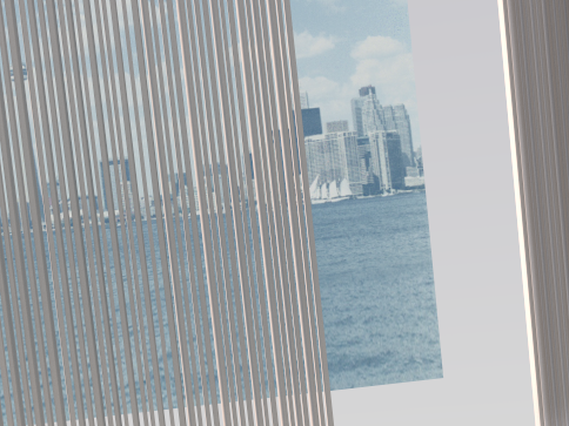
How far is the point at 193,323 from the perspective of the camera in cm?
3247

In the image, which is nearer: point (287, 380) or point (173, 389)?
point (287, 380)

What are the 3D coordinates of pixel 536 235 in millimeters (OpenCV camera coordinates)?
(930, 85, 3881)

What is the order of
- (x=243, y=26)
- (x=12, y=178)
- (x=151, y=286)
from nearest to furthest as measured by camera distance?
(x=12, y=178), (x=243, y=26), (x=151, y=286)

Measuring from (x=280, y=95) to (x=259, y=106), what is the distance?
9 cm

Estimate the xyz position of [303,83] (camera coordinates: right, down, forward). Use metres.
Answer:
(0.59, -3.98, 32.63)

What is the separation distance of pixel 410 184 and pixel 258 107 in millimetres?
29924

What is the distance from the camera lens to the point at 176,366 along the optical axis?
3026mm

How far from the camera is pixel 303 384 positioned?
327cm

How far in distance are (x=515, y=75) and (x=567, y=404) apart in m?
1.25

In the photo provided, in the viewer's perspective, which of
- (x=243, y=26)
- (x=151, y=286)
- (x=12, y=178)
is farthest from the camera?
(x=151, y=286)

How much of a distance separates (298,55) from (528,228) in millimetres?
29142

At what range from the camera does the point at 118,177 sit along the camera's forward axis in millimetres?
2955

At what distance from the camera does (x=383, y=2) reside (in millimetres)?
32791

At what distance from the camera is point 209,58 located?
10.3 ft

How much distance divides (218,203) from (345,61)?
98.5ft

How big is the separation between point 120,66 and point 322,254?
29.8 meters

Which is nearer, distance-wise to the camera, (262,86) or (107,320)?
(107,320)

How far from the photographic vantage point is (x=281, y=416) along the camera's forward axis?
3265 millimetres

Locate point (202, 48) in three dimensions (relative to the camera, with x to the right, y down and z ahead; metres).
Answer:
(-0.24, -0.49, 3.13)

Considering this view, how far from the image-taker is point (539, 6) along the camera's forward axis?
3.93 meters

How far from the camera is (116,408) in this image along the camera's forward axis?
9.57 feet

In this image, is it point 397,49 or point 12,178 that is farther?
point 397,49
